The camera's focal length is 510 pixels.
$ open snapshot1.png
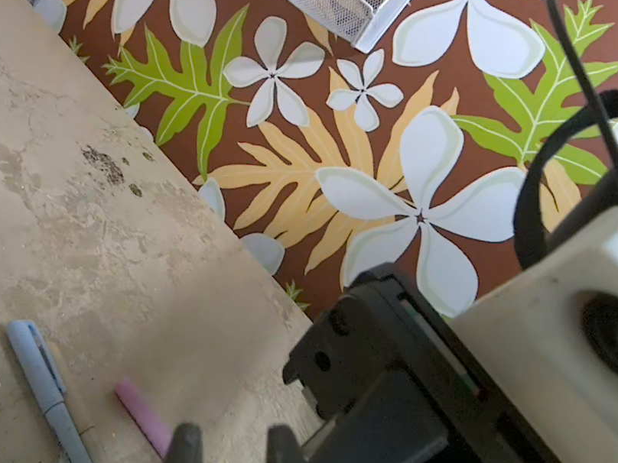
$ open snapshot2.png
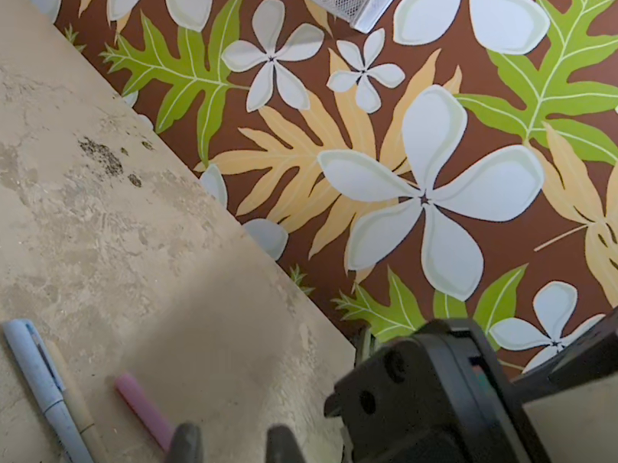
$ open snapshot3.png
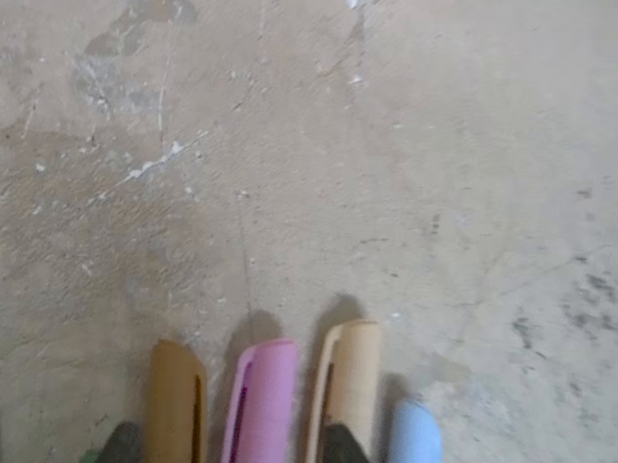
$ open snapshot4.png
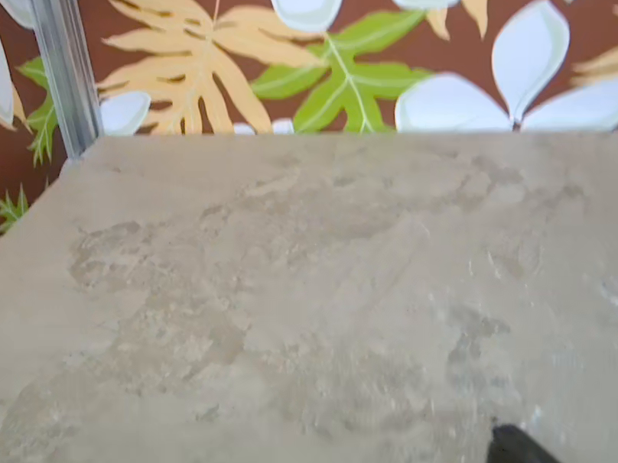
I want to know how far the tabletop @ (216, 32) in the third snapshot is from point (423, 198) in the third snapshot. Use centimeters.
Looks like 9.5 cm.

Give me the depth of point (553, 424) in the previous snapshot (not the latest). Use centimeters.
I'd say 19.8 cm.

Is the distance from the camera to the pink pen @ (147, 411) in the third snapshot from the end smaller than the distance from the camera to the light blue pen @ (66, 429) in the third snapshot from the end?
No

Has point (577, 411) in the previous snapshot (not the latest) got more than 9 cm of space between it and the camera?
Yes

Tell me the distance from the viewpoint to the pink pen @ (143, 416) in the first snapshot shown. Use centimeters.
Somewhere near 35.8 cm.

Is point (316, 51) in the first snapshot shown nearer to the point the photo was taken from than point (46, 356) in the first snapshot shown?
No

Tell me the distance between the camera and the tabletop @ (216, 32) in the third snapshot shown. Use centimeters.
It's about 17.9 cm away.

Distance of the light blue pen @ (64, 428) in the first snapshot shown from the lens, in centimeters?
It's 29.9 cm away.

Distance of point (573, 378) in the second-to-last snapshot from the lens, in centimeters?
Point (573, 378) in the second-to-last snapshot sits about 20.6 cm away.

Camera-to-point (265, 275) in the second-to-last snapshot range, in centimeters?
16.8 cm.

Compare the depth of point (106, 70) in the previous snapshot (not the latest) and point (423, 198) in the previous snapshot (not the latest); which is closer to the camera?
Point (106, 70) in the previous snapshot (not the latest) is in front.

